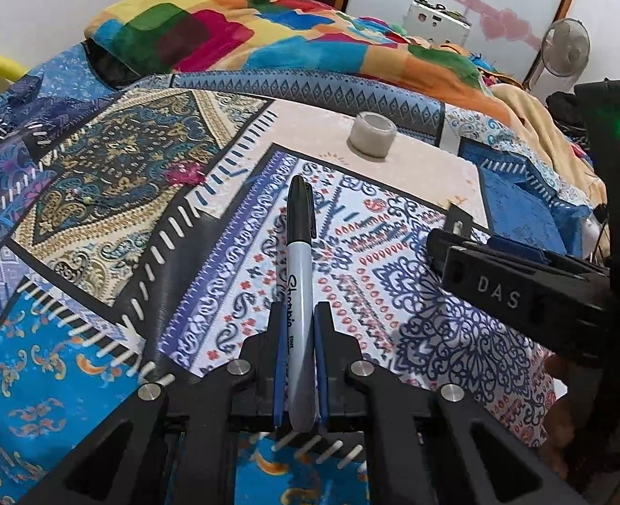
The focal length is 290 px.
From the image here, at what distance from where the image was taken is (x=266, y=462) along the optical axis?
9.6 centimetres

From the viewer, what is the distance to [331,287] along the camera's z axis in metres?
0.149

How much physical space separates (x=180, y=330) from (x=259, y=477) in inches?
2.89

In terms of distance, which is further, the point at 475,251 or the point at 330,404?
the point at 475,251

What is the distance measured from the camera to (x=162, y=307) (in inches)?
4.80

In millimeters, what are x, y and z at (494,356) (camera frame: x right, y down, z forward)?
(111, 64, 142)

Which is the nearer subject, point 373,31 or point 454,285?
point 454,285

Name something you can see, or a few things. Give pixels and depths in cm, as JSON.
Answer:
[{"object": "grey tape roll", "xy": [371, 135], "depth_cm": 21.0}, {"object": "black-capped marker", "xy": [300, 274], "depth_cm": 12.5}]

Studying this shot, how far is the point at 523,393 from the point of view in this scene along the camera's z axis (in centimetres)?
12.9

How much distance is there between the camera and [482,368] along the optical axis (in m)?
0.137

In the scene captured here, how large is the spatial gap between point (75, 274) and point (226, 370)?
0.373 feet

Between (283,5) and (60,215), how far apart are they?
28.32 inches

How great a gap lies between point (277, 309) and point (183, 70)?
1.408 feet

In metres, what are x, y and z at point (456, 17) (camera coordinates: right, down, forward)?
(0.809, -1.244, 1.035)

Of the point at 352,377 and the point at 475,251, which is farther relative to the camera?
the point at 475,251

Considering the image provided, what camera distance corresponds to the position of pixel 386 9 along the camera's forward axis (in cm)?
127.9

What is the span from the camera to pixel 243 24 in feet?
1.269

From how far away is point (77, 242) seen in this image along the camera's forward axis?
5.13 inches
